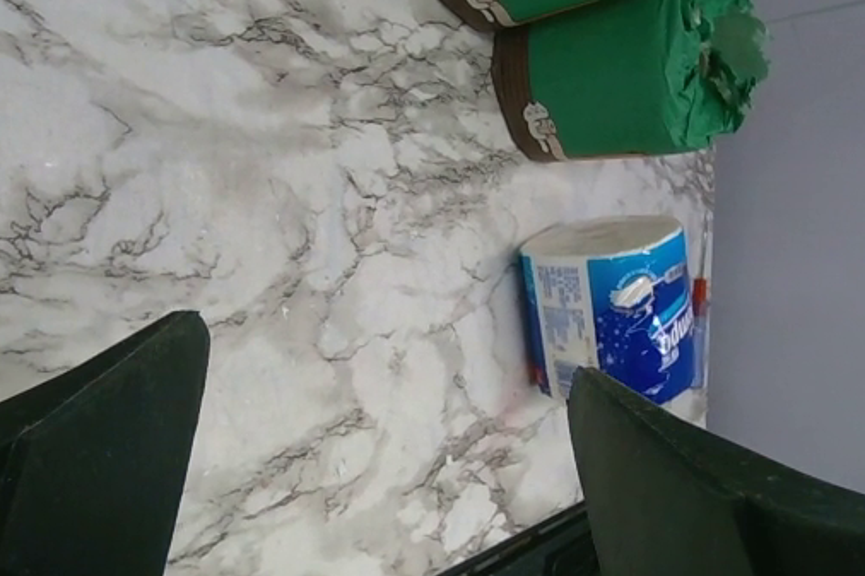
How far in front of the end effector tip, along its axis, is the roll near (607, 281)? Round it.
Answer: 19 cm.
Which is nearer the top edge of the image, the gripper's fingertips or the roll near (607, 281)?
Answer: The roll near (607, 281).
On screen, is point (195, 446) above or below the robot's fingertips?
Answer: Below.
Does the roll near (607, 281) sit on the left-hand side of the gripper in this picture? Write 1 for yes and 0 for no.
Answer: 0
